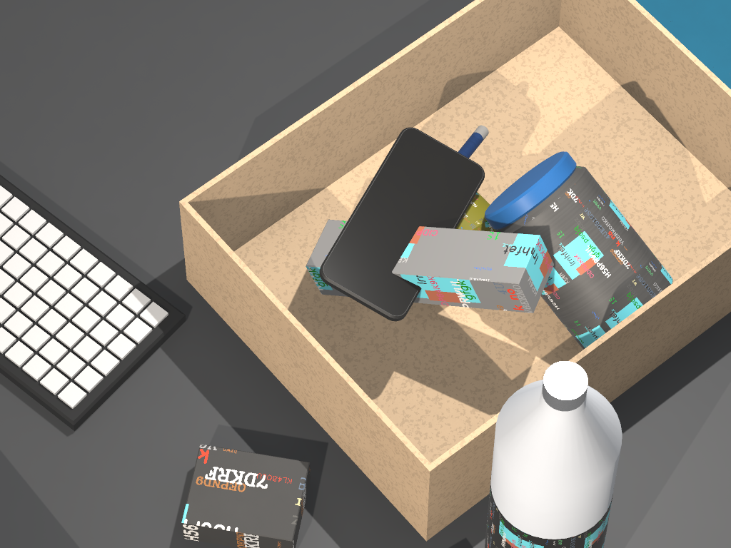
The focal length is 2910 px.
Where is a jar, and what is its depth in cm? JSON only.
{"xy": [581, 247], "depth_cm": 222.9}
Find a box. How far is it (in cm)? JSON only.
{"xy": [245, 499], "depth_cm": 221.4}
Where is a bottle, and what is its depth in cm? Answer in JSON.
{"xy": [553, 464], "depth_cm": 198.1}
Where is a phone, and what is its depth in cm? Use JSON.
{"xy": [394, 217], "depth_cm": 225.6}
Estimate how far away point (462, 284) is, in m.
2.212
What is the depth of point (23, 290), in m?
2.320
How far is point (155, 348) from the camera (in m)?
2.307
